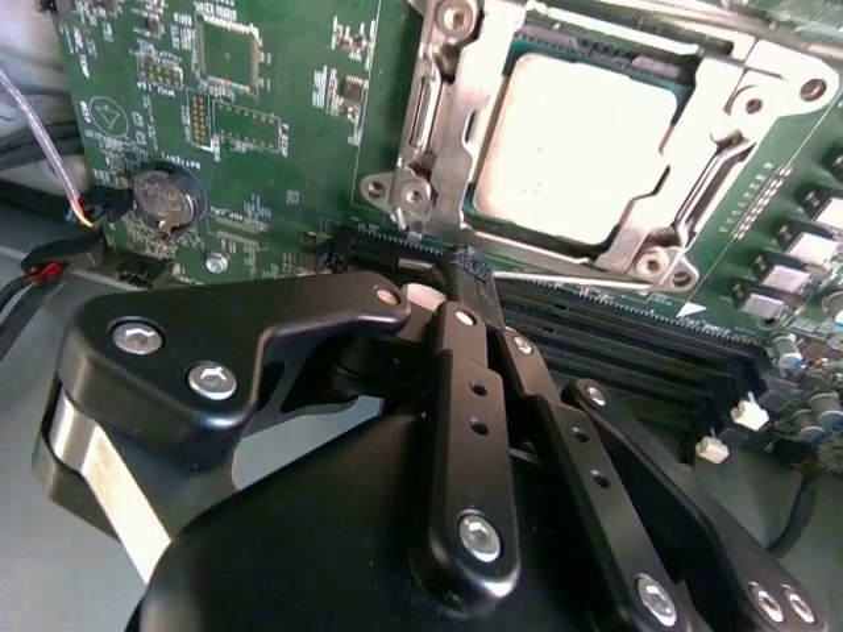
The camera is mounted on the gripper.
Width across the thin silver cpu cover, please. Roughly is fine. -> approximately 4 cm
